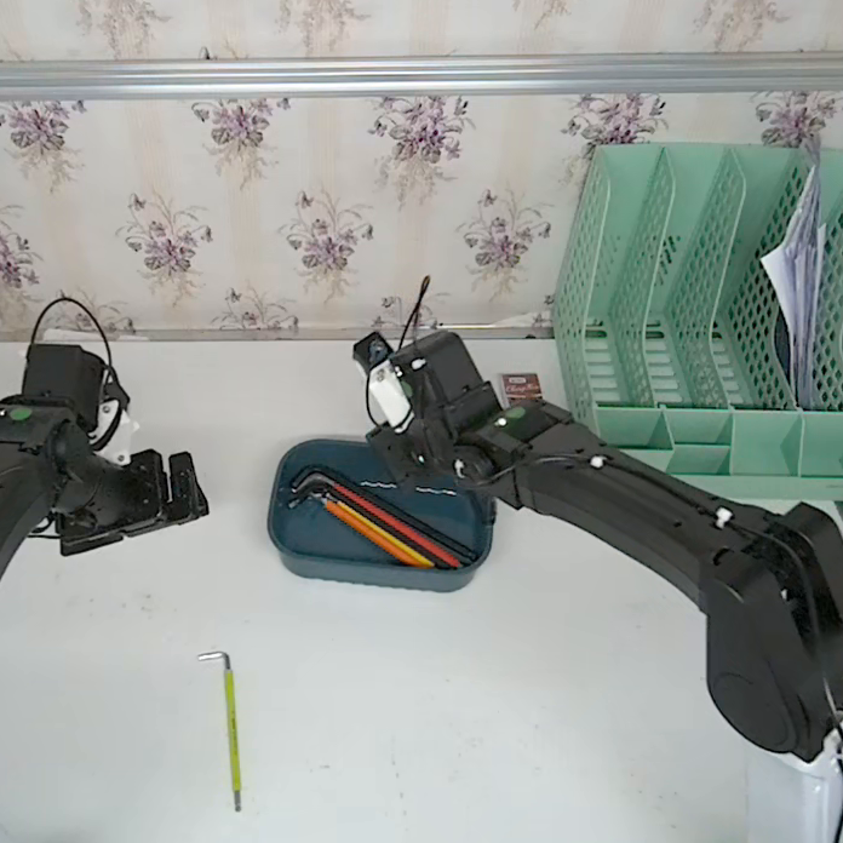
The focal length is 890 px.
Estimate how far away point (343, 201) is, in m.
1.124
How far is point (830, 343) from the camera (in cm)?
112.4
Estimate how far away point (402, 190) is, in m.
1.118
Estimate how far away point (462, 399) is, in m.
0.727
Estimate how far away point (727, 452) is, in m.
1.033
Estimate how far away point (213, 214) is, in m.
1.133
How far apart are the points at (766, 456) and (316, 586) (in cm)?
56.1
